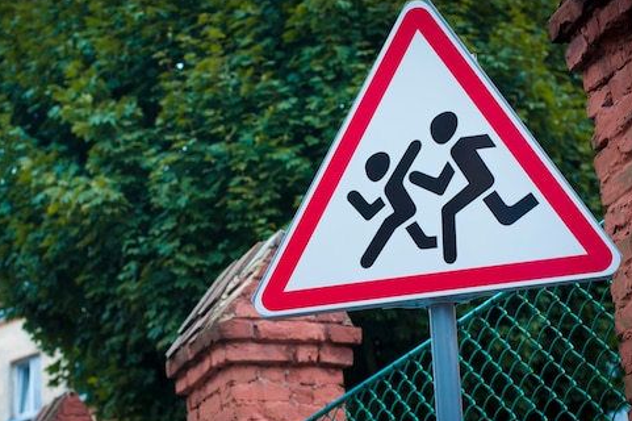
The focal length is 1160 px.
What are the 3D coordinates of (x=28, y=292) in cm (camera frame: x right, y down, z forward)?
(-326, 93, 1307)

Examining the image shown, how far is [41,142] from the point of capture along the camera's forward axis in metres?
13.5

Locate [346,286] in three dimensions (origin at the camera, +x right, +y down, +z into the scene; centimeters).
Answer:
(6, 16, 248)

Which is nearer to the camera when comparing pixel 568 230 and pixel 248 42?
pixel 568 230

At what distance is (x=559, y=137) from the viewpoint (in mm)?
11676

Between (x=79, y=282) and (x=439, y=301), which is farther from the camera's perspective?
(x=79, y=282)

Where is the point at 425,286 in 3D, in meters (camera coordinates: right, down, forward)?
(0.22, 0.15, 2.36)

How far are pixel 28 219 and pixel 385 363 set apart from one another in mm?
4363

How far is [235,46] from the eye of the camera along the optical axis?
12290 mm

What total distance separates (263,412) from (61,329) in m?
9.34

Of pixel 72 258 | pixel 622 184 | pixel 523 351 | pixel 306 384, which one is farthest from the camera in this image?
pixel 72 258

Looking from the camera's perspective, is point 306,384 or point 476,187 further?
point 306,384

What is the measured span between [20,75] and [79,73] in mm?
926

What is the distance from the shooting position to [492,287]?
2.31 m

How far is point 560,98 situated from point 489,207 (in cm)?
982

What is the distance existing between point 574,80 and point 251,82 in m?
4.52

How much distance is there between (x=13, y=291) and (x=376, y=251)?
37.5 feet

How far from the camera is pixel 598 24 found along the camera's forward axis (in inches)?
135

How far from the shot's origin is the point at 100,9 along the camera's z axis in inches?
494

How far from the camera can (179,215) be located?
1121 centimetres

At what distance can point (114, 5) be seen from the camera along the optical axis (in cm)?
1277

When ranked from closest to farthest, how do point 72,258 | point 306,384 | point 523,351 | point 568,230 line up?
point 568,230
point 306,384
point 523,351
point 72,258

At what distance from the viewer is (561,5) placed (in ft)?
11.9
